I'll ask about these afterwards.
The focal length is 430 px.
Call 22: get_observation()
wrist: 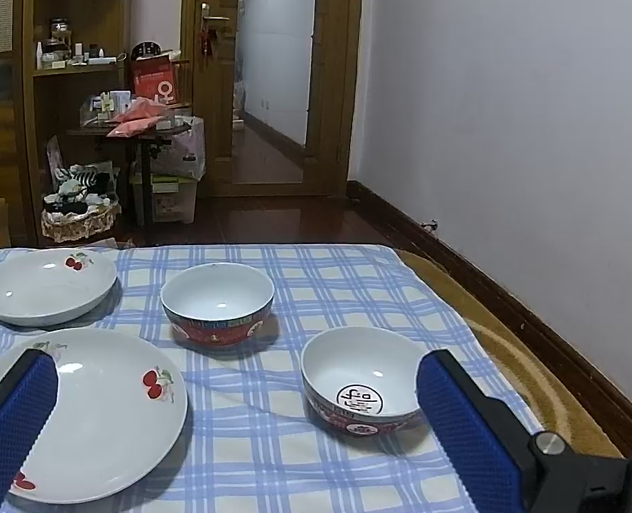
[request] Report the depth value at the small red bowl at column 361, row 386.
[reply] 36.6 cm.
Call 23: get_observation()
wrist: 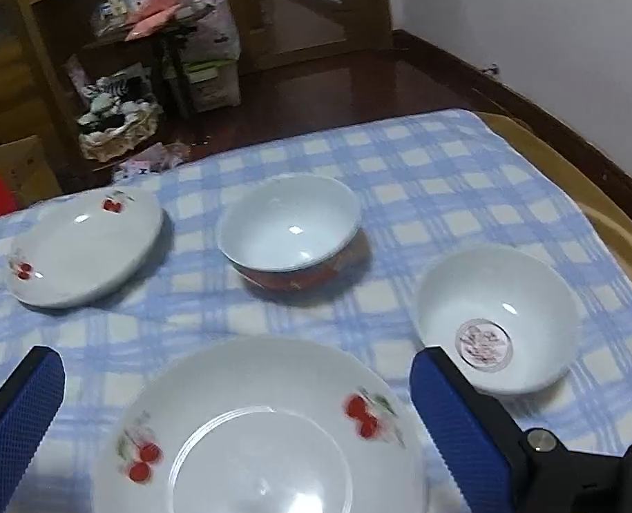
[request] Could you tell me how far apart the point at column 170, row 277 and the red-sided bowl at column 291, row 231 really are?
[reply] 11.7 cm.
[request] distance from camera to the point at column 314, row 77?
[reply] 182.6 cm.
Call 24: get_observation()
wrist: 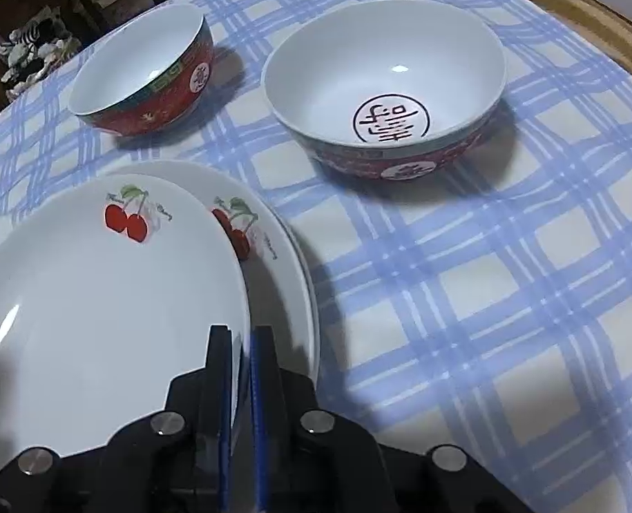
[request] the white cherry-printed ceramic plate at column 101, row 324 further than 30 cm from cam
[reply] No.
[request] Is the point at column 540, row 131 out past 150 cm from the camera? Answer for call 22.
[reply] No.
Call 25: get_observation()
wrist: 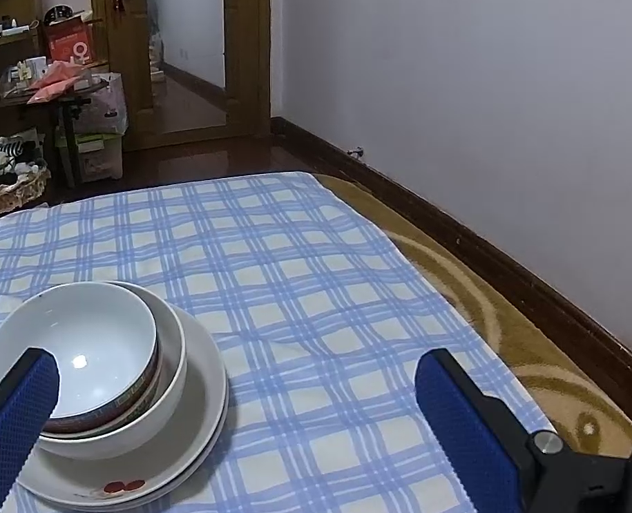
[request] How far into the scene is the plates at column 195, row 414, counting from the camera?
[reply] 26.8 cm.
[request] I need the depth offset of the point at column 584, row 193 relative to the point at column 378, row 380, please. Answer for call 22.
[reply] 63.3 cm.
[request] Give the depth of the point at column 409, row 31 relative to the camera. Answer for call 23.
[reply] 189.6 cm.
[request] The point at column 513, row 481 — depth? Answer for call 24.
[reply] 12.2 cm.
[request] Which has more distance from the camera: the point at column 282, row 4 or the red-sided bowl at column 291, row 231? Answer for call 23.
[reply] The point at column 282, row 4.
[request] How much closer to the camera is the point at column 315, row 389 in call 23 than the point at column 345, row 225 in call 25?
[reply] 30.6 cm.
